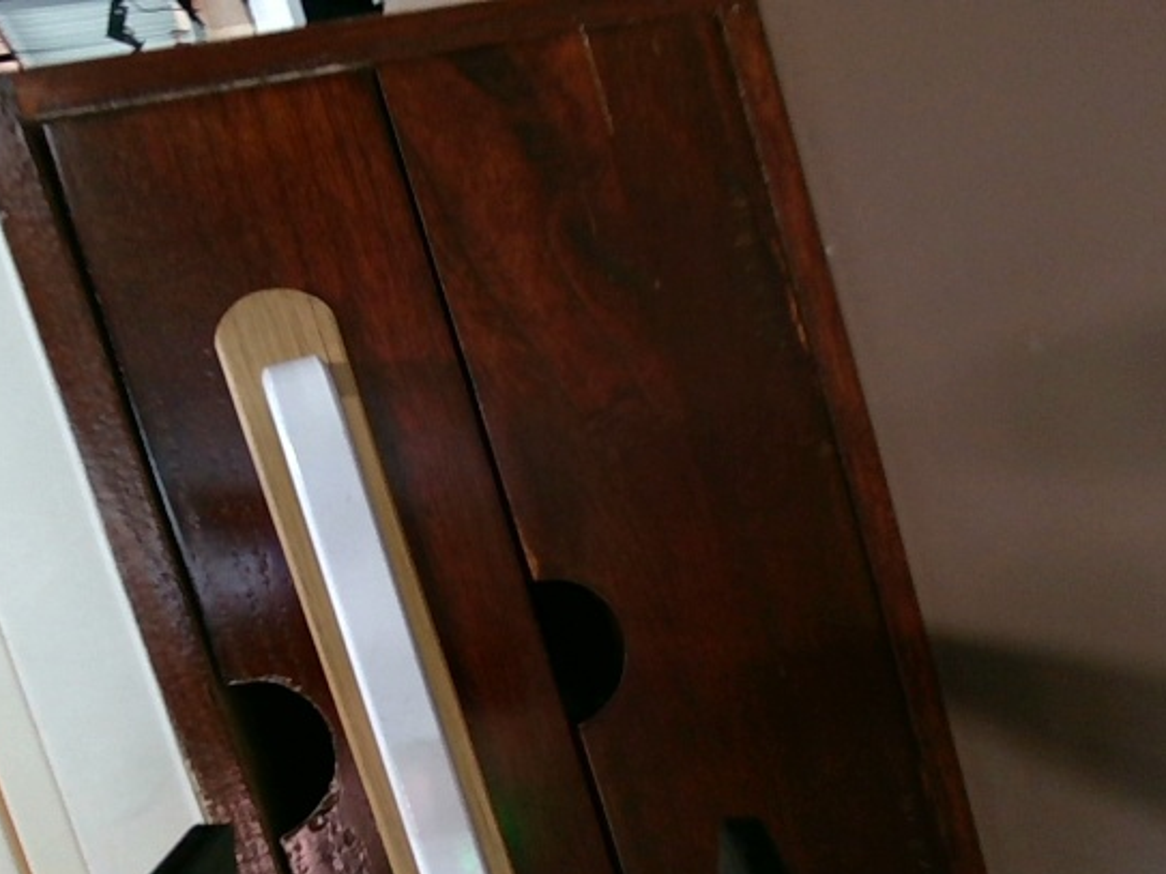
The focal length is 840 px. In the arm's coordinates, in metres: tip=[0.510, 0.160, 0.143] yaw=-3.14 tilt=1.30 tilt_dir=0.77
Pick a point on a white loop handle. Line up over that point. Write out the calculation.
White loop handle: pixel (387, 666)
Going straight down, the gripper lands at: (1055, 566)
Error right in the image ≈ -0.033 m
Error up in the image ≈ 0.000 m
Image right, in the arm's axes = (cos(yaw), sin(yaw)) = (cos(-3.14), sin(-3.14)) = (-1.000, -0.002)
Image up, in the arm's axes = (-sin(yaw), cos(yaw)) = (0.002, -1.000)
Move = error right × image right + error up × image up = -0.033 × (-1.000, -0.002) + 0.000 × (0.002, -1.000) = (0.033, 0.000) m
New position = tip + move = (0.510, 0.160) + (0.033, 0.000) = (0.543, 0.160) m
Distance to move = √(0.033² + 0.000²) = 0.033 m
Lined up already (within 0.02 m)? 0.033 ≥ 0.02, so no
